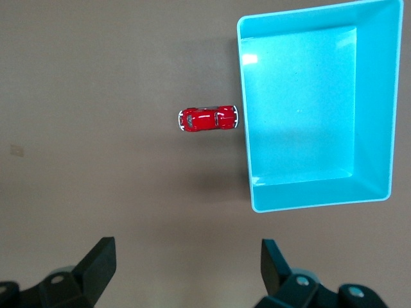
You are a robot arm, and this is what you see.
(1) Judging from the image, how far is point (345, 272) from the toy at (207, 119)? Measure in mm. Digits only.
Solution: 485
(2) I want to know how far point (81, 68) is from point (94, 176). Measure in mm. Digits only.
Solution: 223
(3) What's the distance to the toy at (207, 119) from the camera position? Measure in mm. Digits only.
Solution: 447
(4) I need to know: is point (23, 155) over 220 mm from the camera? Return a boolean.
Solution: true
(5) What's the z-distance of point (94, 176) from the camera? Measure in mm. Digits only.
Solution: 534
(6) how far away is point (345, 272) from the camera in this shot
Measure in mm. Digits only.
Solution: 574
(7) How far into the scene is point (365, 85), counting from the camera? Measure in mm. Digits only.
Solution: 453
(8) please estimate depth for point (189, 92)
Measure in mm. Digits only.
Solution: 489
